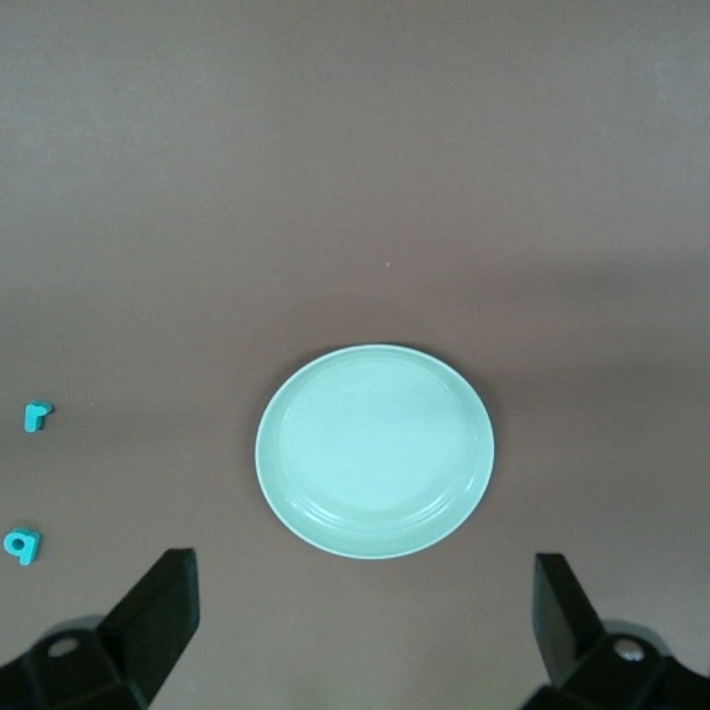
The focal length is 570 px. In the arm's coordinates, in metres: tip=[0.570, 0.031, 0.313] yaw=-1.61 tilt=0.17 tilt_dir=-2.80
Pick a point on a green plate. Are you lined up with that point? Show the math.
Green plate: at (373, 454)
Going straight down, the gripper lands at: (365, 324)
Error right in the picture ≈ 0.003 m
Error up in the picture ≈ -0.116 m
Picture right, in the arm's axes = (cos(yaw), sin(yaw)) = (cos(-1.61), sin(-1.61)) = (-0.039, -0.999)
Picture up, in the arm's axes = (-sin(yaw), cos(yaw)) = (0.999, -0.039)
Move = error right × picture right + error up × picture up = 0.003 × (-0.039, -0.999) + (-0.116) × (0.999, -0.039) = (-0.116, 0.002) m
New position = tip + move = (0.570, 0.031) + (-0.116, 0.002) = (0.454, 0.033) m
Length of the move = √((-0.116)² + 0.002²) = 0.116 m
Lined up (within 0.02 m)? 0.116 ≥ 0.02, so no
